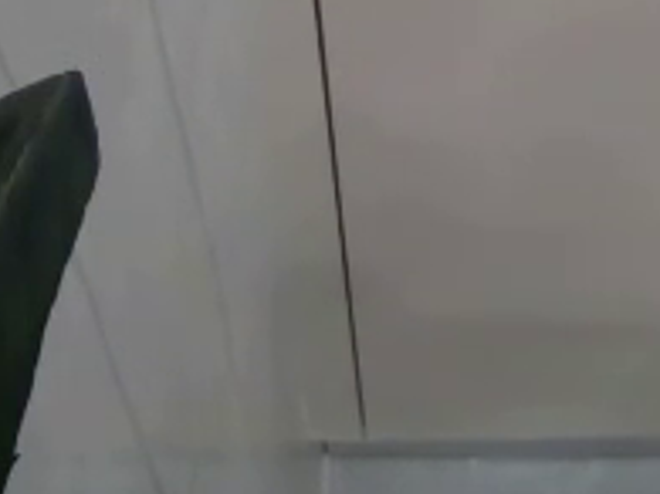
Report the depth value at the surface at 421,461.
786mm
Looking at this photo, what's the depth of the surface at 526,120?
546mm
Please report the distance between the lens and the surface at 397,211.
602mm
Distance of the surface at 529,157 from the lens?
564mm
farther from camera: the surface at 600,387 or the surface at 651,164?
The surface at 600,387
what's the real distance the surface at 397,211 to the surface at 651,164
138mm
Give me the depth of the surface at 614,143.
551mm
